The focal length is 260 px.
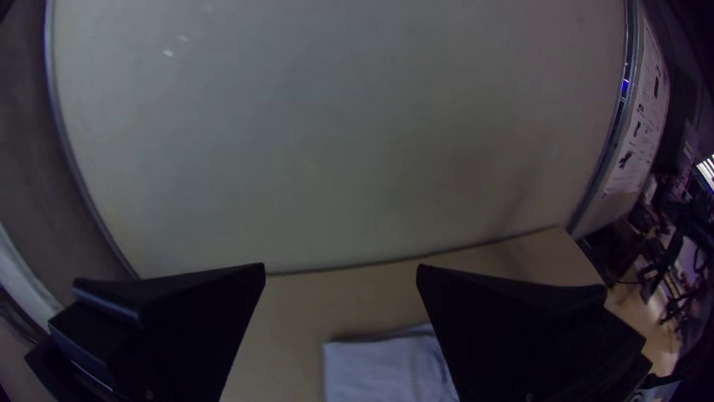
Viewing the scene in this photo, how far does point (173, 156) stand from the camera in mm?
366

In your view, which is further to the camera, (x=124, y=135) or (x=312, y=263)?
(x=312, y=263)

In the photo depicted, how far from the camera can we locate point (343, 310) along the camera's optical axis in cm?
49.1

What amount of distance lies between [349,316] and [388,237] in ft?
0.639

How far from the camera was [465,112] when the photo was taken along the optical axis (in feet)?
1.379

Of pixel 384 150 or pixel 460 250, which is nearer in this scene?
pixel 384 150

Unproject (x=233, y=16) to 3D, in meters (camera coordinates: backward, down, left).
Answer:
(-0.266, -0.265, 0.150)

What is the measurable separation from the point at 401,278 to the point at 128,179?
61.5cm

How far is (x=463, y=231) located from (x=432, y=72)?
0.412 m

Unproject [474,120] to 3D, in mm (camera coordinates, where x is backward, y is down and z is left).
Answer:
(-433, -162, -260)

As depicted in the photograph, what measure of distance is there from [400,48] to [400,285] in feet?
1.551

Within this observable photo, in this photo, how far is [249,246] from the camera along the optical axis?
51.0 cm

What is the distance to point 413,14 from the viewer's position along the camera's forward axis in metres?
0.307

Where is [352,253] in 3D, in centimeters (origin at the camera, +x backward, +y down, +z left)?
(-57.6, 11.2, -2.5)

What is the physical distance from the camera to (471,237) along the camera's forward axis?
2.066 ft

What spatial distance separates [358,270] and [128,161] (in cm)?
54.0

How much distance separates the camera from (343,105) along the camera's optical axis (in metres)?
0.381

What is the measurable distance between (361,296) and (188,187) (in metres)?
0.407

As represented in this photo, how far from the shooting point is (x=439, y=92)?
39.2 centimetres

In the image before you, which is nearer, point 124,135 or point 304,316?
point 124,135

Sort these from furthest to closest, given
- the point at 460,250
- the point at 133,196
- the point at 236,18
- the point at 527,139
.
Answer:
1. the point at 460,250
2. the point at 527,139
3. the point at 133,196
4. the point at 236,18

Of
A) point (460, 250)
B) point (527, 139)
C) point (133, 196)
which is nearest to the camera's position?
point (133, 196)

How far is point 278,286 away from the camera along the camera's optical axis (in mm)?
528
